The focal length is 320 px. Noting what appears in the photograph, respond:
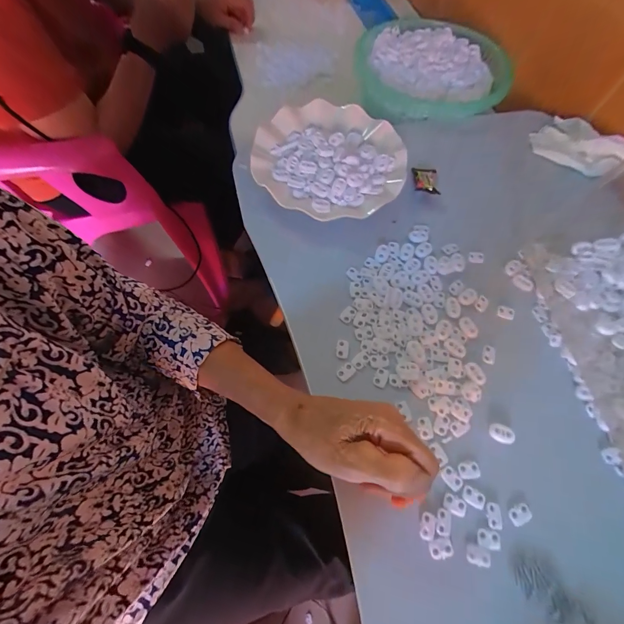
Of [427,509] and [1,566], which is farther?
[427,509]

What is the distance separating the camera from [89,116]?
55.3cm

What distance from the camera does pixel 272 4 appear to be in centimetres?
73.4

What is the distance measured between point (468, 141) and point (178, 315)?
45.9 centimetres

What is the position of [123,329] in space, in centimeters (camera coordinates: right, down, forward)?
(-17.4, 1.6, 29.4)

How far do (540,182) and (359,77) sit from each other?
1.173 ft

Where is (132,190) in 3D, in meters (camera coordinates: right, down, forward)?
(-0.370, -0.250, 0.656)

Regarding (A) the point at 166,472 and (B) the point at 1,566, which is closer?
(B) the point at 1,566

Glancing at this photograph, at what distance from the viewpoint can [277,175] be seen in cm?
37.3

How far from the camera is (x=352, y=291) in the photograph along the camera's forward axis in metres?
0.336

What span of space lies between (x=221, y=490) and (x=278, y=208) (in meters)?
0.347

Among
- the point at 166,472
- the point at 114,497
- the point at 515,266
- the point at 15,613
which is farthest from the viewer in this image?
the point at 515,266

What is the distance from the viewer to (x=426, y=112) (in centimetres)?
45.4

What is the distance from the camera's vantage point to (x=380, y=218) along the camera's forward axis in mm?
369

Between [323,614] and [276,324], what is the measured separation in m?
0.771

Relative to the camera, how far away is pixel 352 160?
368mm

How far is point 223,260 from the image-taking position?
1091 mm

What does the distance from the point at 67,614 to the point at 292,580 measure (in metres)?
0.262

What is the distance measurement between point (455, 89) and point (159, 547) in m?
0.703

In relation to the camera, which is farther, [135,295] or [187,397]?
[187,397]

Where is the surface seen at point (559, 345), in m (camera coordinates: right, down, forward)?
(0.253, 0.035, 0.325)

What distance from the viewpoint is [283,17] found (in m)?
0.723

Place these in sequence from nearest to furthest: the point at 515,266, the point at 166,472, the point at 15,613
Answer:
the point at 15,613, the point at 166,472, the point at 515,266
